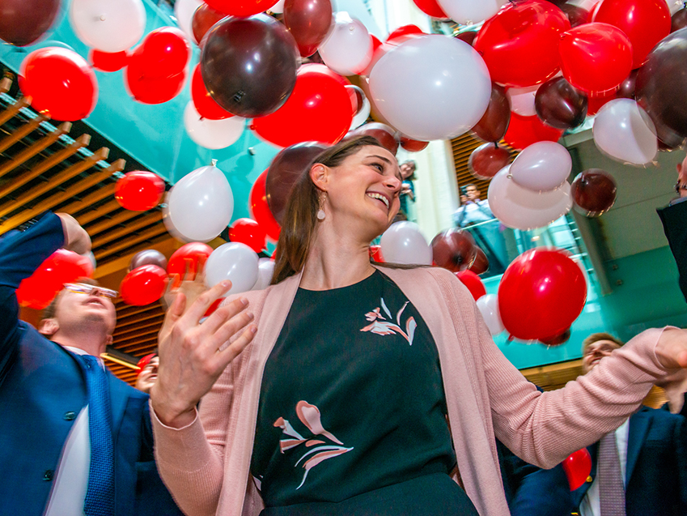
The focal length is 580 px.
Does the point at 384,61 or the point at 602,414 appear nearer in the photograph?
the point at 602,414

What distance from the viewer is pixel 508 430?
1097 mm

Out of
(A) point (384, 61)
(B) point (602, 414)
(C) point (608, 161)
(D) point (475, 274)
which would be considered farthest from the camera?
(C) point (608, 161)

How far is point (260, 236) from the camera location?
3260mm

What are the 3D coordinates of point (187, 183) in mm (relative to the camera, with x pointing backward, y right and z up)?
(-2671, -726, 346)

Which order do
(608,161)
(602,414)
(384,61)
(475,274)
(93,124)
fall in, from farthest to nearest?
(608,161) > (93,124) > (475,274) > (384,61) > (602,414)

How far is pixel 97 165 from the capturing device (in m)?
4.35

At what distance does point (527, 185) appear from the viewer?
95.6 inches

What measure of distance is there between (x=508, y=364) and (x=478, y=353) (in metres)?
0.07

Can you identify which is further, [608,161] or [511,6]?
[608,161]

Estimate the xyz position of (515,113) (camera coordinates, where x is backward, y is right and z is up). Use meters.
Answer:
(-2.75, 0.82, 0.69)

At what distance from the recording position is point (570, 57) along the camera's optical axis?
196 cm

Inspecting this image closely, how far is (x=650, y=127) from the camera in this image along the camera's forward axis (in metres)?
1.74

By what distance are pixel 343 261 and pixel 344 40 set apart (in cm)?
178

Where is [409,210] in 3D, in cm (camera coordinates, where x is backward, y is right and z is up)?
(-730, 83, 60)

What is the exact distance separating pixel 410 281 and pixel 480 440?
358 millimetres

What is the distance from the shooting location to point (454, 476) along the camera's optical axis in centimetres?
109

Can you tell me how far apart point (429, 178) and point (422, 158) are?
1.04ft

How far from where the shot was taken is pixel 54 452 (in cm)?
149

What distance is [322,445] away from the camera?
3.13ft

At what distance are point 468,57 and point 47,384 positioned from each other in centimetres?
163

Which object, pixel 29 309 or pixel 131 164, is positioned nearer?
pixel 131 164

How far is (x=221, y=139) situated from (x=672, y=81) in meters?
2.24
